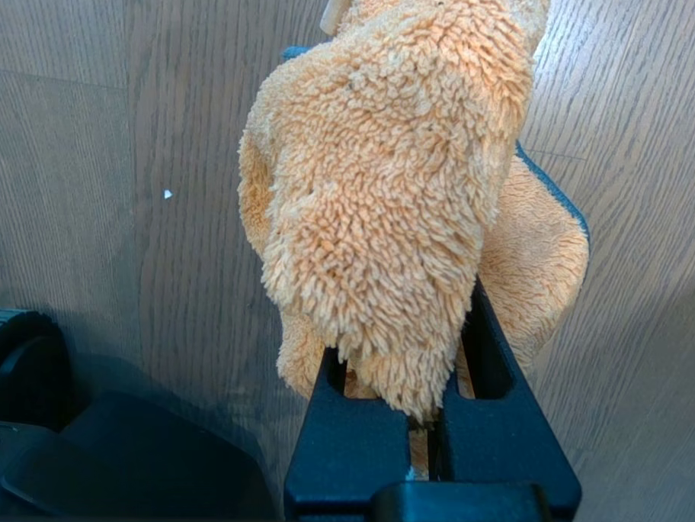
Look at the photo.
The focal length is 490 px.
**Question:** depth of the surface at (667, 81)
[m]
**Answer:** I'd say 0.366 m.

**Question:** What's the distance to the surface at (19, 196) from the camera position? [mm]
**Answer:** About 444 mm.

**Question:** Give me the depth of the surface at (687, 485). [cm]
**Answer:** Close to 54.6 cm.

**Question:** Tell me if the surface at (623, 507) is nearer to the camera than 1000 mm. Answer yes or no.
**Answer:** yes

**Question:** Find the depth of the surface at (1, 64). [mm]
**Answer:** 397 mm, roughly.

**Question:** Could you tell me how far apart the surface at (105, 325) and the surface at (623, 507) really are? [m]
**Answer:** ~0.621 m

